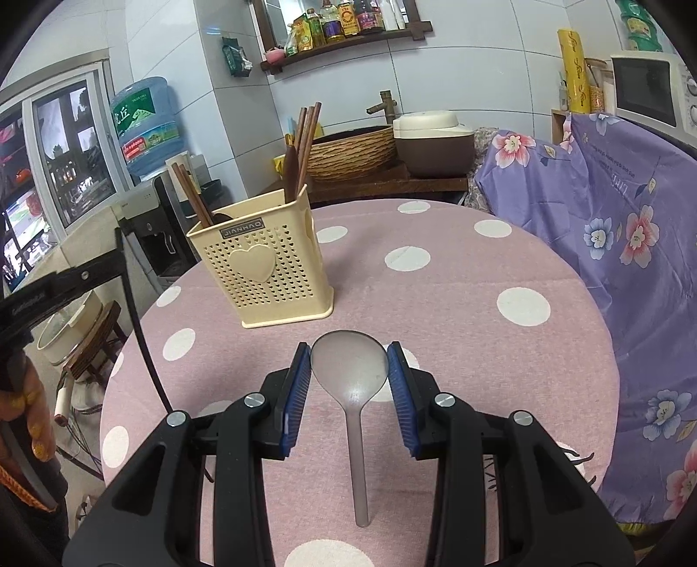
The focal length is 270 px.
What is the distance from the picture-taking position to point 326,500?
0.162 m

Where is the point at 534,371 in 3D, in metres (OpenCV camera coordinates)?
(0.183, 0.089, 0.208)

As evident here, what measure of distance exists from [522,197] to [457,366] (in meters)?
0.591

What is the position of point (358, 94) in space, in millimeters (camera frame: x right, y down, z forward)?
(42, -827, 982)

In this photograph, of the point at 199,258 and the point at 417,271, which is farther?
the point at 199,258

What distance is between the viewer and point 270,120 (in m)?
1.074

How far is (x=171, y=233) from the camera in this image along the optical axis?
0.835m

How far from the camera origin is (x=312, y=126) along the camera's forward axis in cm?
27.8

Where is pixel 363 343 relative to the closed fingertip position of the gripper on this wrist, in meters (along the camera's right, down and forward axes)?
(0.006, -0.006, 0.001)

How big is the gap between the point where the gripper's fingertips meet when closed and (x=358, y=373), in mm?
11

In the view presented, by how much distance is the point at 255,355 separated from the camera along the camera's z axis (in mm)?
313

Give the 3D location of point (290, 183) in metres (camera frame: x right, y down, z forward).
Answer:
(-0.057, -0.095, 0.244)

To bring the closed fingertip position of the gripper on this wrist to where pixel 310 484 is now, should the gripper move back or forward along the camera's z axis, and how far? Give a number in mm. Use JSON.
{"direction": "forward", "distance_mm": 47}

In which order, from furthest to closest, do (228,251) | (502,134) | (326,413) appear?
(502,134) → (228,251) → (326,413)

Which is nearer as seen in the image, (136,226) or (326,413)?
(326,413)

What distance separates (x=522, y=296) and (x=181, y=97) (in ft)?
4.182

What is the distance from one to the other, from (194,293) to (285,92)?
1088 millimetres

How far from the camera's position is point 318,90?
1.001 m

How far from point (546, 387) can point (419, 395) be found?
20.4 cm

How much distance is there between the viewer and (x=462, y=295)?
0.319m

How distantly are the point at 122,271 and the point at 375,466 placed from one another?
250mm

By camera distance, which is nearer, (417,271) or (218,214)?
(218,214)

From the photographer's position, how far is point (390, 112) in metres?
0.938

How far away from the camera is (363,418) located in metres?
0.222

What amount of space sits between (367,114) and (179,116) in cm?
83.2

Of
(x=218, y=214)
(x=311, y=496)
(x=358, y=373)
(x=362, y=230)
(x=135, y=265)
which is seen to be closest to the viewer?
(x=358, y=373)

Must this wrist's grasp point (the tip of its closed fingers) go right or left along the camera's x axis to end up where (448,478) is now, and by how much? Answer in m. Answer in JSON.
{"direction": "right", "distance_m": 0.023}
